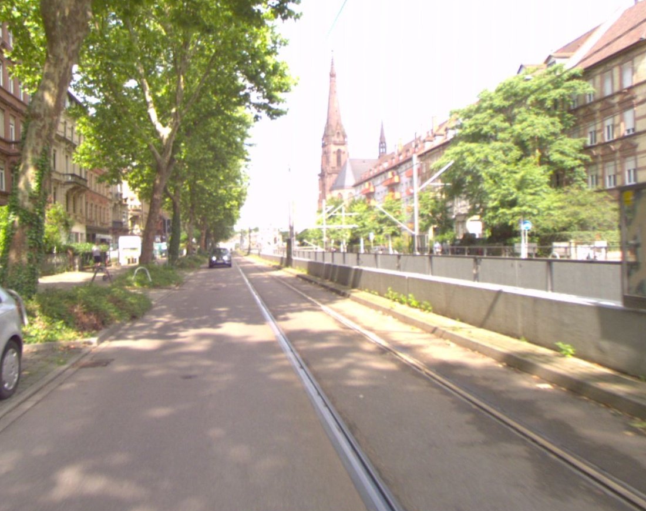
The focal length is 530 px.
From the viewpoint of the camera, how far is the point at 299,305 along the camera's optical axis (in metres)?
14.7

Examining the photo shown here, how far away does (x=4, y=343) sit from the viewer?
5.27 m

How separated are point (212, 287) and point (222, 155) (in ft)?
68.0

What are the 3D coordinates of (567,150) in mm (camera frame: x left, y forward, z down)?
(-19207, 46539, -8523)

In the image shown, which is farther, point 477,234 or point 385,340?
point 477,234

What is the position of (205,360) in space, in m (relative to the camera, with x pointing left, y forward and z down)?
(1.82, 7.88, 1.57)

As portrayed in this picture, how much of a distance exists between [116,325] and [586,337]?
8293 mm

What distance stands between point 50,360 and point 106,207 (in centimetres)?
6326

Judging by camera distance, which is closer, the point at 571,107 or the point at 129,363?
the point at 129,363

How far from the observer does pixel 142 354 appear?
8383 mm

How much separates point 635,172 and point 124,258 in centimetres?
4264

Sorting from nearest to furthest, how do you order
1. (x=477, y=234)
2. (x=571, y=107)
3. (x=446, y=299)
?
1. (x=446, y=299)
2. (x=571, y=107)
3. (x=477, y=234)

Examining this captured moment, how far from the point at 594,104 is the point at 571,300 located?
3434 cm

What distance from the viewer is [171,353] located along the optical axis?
8343 millimetres

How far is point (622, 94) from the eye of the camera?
4504 cm

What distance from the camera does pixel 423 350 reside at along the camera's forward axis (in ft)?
27.6

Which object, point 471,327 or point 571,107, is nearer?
point 471,327

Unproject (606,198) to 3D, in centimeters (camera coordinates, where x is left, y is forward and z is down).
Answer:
(-2084, 4399, -436)

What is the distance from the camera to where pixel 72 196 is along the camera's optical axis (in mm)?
50343

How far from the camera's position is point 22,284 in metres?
8.69

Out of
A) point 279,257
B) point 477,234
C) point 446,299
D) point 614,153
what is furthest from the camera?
point 477,234

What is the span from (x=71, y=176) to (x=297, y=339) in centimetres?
4668

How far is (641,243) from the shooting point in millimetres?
5481
